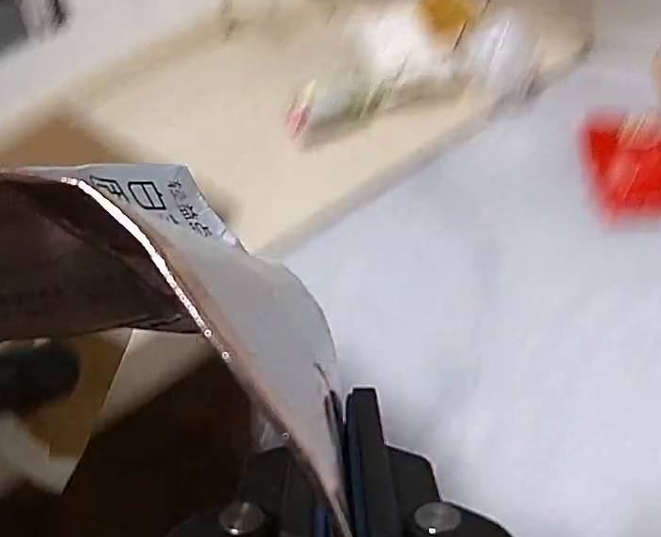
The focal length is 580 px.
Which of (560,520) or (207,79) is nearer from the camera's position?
(560,520)

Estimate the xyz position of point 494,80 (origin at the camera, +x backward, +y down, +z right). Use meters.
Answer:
(-0.392, -0.137, 0.119)

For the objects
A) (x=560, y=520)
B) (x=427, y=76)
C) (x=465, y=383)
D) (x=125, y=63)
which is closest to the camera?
(x=560, y=520)

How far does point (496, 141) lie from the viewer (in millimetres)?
370

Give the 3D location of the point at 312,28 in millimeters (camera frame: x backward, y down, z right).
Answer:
(-712, -315, -24)

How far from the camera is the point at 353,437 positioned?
0.341 ft

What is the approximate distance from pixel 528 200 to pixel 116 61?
2.179 feet

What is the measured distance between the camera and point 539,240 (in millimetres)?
282

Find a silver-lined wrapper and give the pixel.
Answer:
(163, 265)

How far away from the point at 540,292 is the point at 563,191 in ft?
0.282

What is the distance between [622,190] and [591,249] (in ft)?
0.147

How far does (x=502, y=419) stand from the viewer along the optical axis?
0.210m

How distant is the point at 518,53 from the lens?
380mm

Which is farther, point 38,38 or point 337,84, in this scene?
point 38,38

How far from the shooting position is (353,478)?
0.093 m

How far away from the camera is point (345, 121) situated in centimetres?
44.0

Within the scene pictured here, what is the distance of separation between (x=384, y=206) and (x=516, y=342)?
5.30 inches

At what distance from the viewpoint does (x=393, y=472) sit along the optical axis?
0.095 meters
